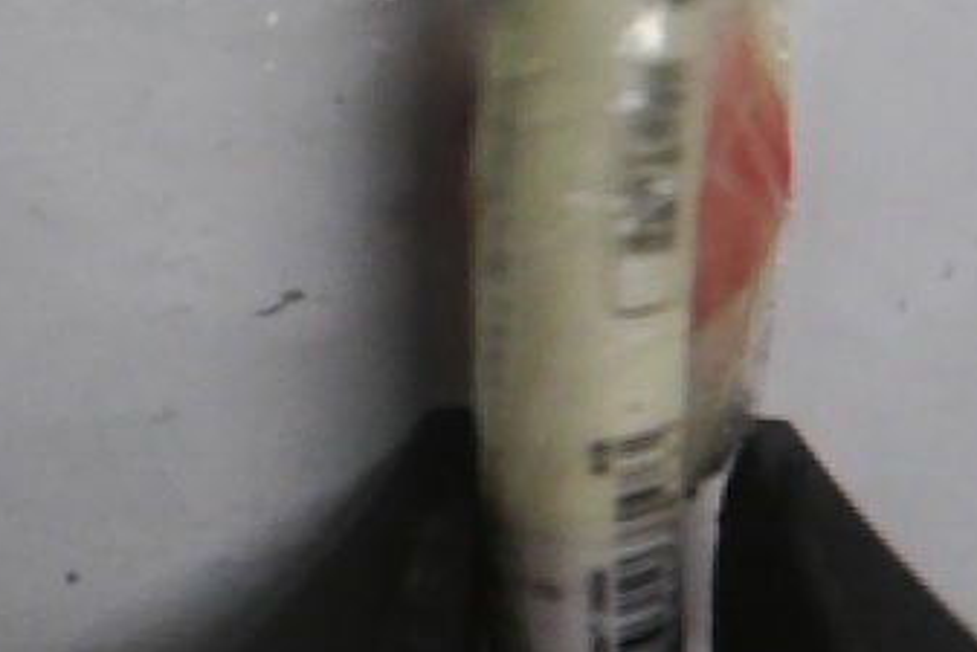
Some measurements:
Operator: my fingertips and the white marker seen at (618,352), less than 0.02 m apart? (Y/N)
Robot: N.
